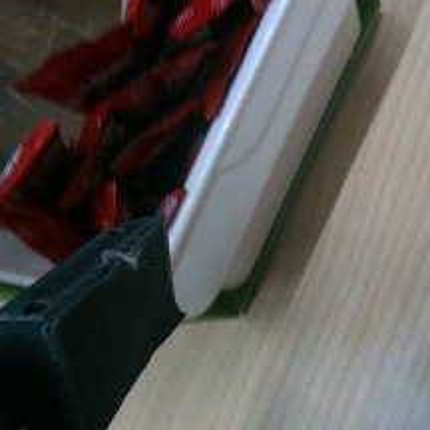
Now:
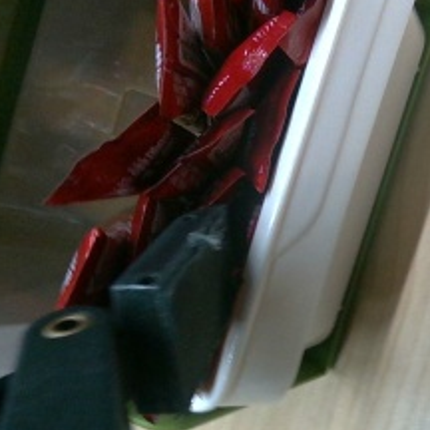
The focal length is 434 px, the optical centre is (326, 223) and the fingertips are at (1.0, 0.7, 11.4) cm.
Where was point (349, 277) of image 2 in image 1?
[270, 227]
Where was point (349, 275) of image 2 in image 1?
[271, 224]
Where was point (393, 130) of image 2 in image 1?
[325, 100]
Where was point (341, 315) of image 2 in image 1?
[258, 263]
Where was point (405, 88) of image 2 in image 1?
[339, 67]
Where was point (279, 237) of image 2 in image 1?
[221, 159]
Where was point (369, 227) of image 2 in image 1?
[294, 183]
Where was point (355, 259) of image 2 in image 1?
[279, 210]
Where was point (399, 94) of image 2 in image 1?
[334, 69]
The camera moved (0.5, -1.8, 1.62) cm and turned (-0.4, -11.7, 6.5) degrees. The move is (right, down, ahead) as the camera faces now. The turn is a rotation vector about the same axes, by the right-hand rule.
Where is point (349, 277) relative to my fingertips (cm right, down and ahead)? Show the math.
In image 1: (270, 227)
Lens distortion: small
With the camera's turn undone = (270, 227) rotated by (0.4, 11.7, -6.5) degrees = (359, 225)
Parallax in y = 225 - 277 = -52 px
Pixels from centre = 225 - 223 = 2 px
Depth = (focal length * move down - pixels from centre * move ahead) / parallax = (434 * (-1.8) - 2 * 1.62) / (-52) = (-781.2 - 3.24) / (-52) = -784.44 / (-52) = 15.1 cm
Right of the camera = (x - centre x) * depth / focal length = (349 - 326) * 15.1 / 434 = 0.8 cm
Down from the camera = (y - centre y) * depth / focal length = (277 - 223) * 15.1 / 434 = 1.9 cm
From the fingertips = (right, down, depth) - fingertips = (0.8, 1.9, 15.1) - (1.0, 0.7, 11.4) = (-0.2, 1.2, 3.7) cm
Would the fingertips close on that exact spot? no
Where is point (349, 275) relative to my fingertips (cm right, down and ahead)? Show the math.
In image 1: (271, 224)
Lens distortion: small
With the camera's turn undone = (271, 224) rotated by (0.4, 11.7, -6.5) degrees = (360, 222)
Parallax in y = 222 - 275 = -53 px
Pixels from centre = 222 - 223 = -1 px
Depth = (focal length * move down - pixels from centre * move ahead) / parallax = (434 * (-1.8) - (-1) * 1.62) / (-53) = (-781.2 - (-1.62)) / (-53) = -779.58 / (-53) = 14.7 cm
Right of the camera = (x - centre x) * depth / focal length = (349 - 326) * 14.7 / 434 = 0.8 cm
Down from the camera = (y - centre y) * depth / focal length = (275 - 223) * 14.7 / 434 = 1.8 cm
From the fingertips = (right, down, depth) - fingertips = (0.8, 1.8, 14.7) - (1.0, 0.7, 11.4) = (-0.2, 1.1, 3.3) cm
Would the fingertips close on that exact spot? no
